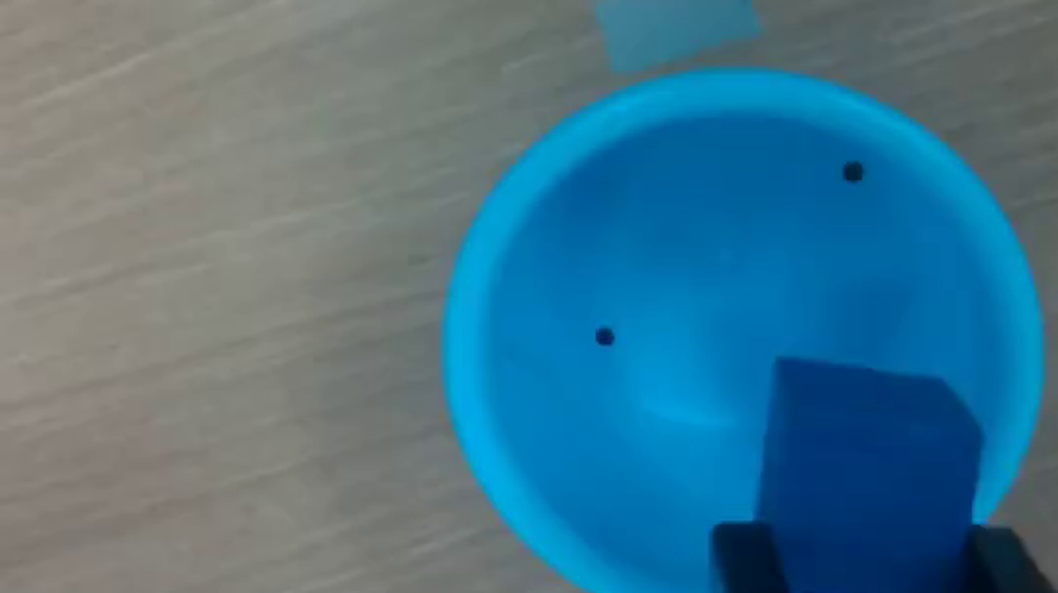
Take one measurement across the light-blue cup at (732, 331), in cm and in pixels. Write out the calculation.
True size: about 10.0 cm
Edge pixels: (458, 437), (1008, 225)
Size in the image = sqrt((1008 - 458)^2 + (437 - 225)^2) = 589 px
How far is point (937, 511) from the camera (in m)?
0.155
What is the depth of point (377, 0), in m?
0.265
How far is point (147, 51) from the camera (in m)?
0.271
